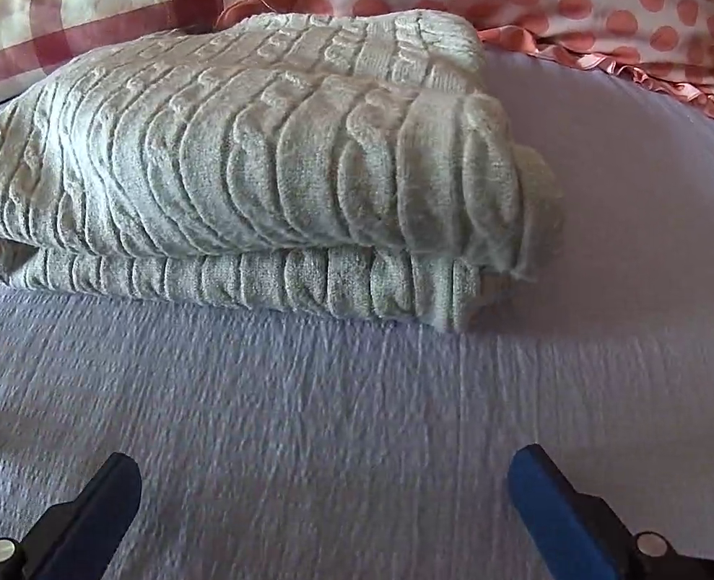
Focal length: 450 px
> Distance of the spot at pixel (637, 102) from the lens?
about 26.7 centimetres
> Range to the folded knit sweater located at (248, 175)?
about 9.8 centimetres
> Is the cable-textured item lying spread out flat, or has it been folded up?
It has been folded up into a thick, layered bundle.
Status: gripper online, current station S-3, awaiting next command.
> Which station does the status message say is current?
Station S-3
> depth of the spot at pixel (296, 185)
about 9.6 centimetres
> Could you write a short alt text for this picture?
A gripper's two fingers point toward a pale cable-knit bundle on a bluish-purple cloth, with patterned fabrics behind it.
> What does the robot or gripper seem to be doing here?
It seems to be handling some knitwear on a bed-like surface, though the gripper isn't holding anything at the moment.
